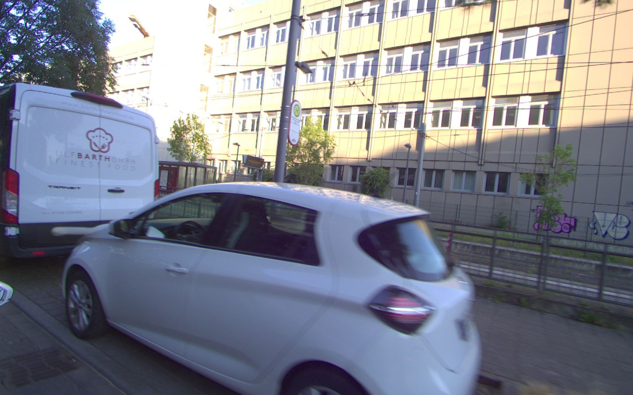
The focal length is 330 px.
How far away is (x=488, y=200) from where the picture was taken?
76.7 feet

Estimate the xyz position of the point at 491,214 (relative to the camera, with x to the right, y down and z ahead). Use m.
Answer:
(12.40, 0.53, 23.23)

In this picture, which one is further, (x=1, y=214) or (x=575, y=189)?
(x=575, y=189)

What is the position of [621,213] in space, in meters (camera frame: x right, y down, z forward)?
(18.25, 0.39, 19.57)

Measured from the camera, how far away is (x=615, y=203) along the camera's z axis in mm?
19744

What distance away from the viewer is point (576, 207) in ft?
67.9

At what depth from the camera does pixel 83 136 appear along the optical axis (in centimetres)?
444

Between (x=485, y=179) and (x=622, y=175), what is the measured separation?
740cm

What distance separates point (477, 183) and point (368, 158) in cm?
896

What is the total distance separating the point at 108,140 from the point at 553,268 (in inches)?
536

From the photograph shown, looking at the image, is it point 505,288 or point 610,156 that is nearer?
point 505,288

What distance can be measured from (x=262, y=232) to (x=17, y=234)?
11.4 feet

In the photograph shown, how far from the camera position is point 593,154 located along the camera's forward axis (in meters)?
20.4

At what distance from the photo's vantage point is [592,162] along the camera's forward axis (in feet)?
66.9

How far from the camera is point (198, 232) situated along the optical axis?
9.70 feet

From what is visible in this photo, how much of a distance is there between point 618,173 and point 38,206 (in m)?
26.8

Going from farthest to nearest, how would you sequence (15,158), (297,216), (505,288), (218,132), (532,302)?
(218,132) > (505,288) > (532,302) > (15,158) > (297,216)

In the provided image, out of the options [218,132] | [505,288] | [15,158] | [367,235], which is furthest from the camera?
[218,132]

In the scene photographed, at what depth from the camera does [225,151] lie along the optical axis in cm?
3816

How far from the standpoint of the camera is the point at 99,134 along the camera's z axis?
181 inches

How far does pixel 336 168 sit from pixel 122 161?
26005mm

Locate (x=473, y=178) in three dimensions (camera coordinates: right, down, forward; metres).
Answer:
(11.66, -2.00, 24.41)

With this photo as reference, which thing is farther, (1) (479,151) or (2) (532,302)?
(1) (479,151)
